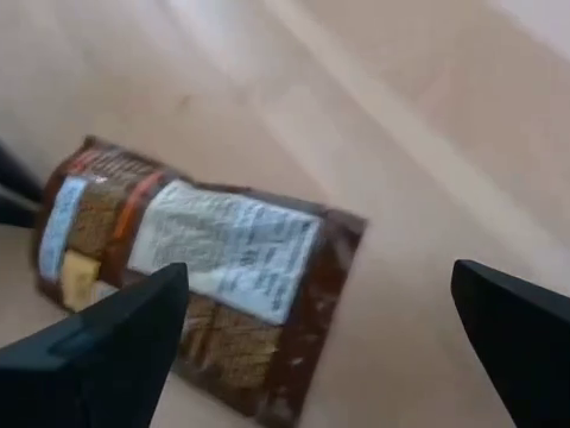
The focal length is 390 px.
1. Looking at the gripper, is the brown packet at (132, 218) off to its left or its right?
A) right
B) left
B)
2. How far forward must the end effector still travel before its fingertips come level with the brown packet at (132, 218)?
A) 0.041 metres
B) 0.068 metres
A)
